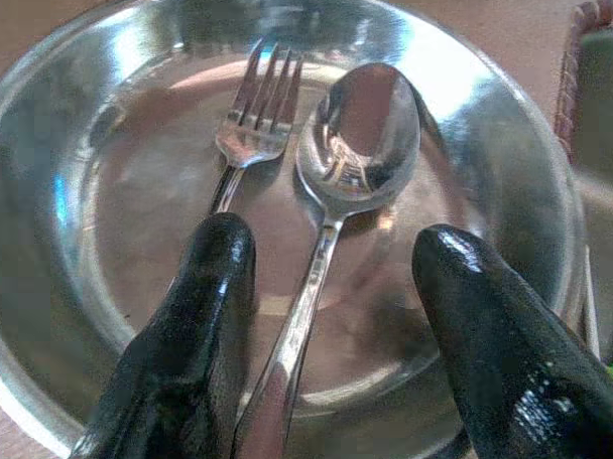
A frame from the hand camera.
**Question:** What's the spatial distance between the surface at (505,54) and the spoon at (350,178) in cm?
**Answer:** 14.9 centimetres

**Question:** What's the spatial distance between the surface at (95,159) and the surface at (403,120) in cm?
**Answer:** 10.3 centimetres

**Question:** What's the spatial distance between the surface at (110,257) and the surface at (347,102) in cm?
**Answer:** 8.7 centimetres

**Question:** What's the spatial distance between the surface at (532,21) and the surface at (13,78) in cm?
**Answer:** 25.9 centimetres

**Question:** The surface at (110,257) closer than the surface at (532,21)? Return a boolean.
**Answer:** True

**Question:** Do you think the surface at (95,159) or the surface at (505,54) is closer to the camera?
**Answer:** The surface at (95,159)

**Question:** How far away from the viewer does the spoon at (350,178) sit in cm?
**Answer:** 12.7 centimetres

